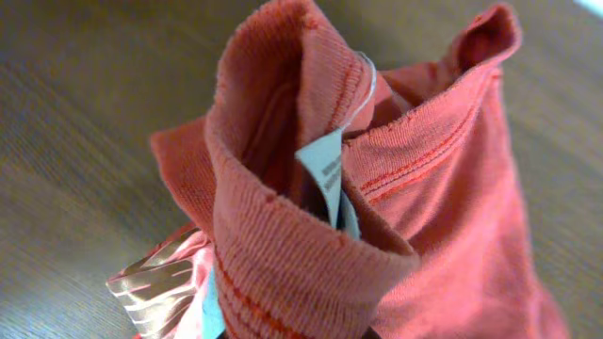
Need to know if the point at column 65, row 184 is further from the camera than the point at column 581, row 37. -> No
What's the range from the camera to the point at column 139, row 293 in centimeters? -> Roughly 19.2 centimetres
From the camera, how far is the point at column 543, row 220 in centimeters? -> Roughly 28.6 centimetres
